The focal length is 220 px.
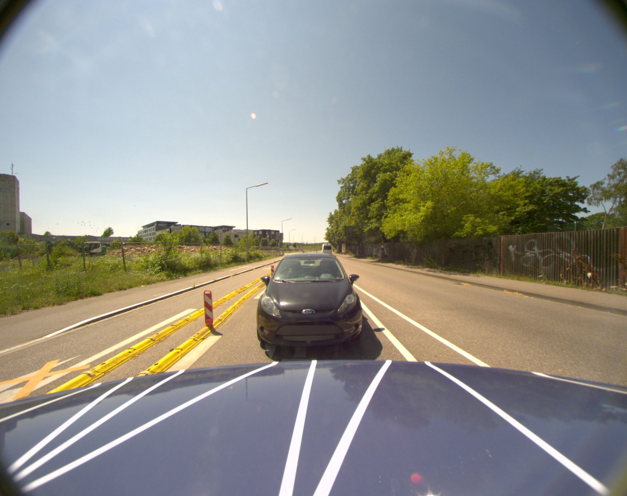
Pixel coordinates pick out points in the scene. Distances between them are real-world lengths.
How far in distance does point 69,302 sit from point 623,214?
79634 mm

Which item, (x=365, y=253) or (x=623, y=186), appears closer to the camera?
(x=365, y=253)

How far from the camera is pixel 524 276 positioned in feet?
32.2

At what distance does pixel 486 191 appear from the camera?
14343 mm

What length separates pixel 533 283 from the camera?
9130 millimetres

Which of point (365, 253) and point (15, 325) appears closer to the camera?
point (15, 325)

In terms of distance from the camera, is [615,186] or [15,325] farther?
[615,186]

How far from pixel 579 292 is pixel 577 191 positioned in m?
57.4

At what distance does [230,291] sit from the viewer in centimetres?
914

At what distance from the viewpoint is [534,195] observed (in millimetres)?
50277

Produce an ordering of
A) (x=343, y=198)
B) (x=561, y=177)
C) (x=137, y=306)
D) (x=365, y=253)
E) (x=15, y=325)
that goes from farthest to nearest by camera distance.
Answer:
(x=561, y=177)
(x=343, y=198)
(x=365, y=253)
(x=137, y=306)
(x=15, y=325)

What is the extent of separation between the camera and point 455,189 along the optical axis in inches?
632

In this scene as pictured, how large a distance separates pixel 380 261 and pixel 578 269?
56.5ft

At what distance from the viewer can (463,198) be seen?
44.8ft

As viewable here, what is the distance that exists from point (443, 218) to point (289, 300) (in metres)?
15.8

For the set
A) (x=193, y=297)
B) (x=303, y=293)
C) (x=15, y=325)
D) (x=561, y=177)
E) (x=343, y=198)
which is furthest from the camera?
(x=561, y=177)

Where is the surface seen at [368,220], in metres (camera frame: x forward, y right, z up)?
(24.81, 6.04, 3.32)

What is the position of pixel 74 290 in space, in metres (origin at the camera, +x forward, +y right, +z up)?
(7.07, -7.71, -1.30)

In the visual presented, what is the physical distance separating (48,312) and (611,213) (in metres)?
81.7

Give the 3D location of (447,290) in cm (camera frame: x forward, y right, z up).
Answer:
(900, 543, -164)

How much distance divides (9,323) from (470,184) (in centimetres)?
2161

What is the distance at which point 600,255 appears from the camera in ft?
24.3

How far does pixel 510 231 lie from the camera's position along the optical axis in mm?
41929
